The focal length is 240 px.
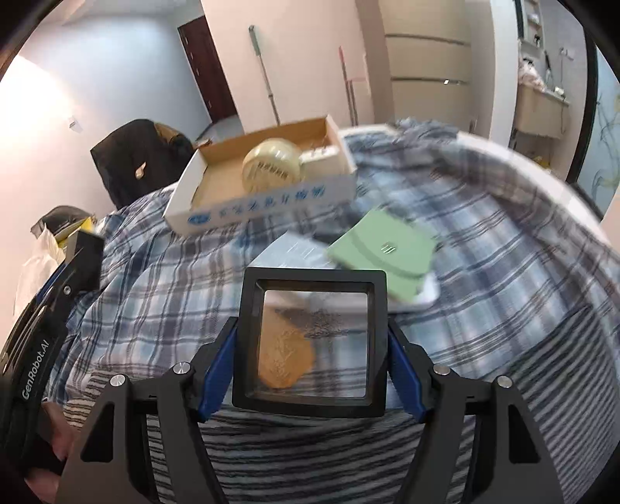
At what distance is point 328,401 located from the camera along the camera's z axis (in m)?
0.090

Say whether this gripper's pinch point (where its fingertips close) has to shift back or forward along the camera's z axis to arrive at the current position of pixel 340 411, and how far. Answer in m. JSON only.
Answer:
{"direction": "back", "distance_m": 0.044}

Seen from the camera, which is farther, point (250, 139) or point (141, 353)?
point (250, 139)

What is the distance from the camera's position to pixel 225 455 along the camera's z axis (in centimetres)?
10.4

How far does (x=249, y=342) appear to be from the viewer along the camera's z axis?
0.334 ft

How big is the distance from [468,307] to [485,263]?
0.057 meters

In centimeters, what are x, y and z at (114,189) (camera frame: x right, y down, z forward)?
(-122.1, -43.7, 107.4)

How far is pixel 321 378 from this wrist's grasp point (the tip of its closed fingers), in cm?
5.4

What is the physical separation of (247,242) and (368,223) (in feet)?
0.434

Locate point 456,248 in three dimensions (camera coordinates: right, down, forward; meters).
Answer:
(0.143, -0.010, 0.199)

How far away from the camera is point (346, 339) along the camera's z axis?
0.171 meters

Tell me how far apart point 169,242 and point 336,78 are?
1.554 meters

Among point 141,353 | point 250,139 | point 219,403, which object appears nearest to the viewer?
point 219,403

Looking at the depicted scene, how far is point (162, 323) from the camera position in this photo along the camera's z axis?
0.209 metres

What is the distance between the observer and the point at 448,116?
1.015 metres

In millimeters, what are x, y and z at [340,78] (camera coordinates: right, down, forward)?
(208, -1198, 1236)

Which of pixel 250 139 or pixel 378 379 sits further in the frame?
pixel 250 139

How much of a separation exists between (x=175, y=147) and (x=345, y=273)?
149.6 centimetres

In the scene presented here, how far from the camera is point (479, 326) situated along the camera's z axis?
148 millimetres

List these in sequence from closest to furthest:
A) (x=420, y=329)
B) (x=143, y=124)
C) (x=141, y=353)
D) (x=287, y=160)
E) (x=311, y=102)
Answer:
(x=420, y=329), (x=141, y=353), (x=287, y=160), (x=143, y=124), (x=311, y=102)

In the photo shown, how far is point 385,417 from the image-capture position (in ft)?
0.355

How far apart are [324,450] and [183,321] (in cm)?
17.5

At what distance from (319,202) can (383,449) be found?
0.800 feet

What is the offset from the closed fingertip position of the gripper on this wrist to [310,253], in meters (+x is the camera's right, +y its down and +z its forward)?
(0.000, -0.041, 0.049)

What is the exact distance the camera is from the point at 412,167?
28.8cm

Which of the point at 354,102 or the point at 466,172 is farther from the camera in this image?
the point at 354,102

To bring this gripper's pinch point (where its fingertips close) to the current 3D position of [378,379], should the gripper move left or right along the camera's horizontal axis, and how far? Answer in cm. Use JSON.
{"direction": "right", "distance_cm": 2.8}
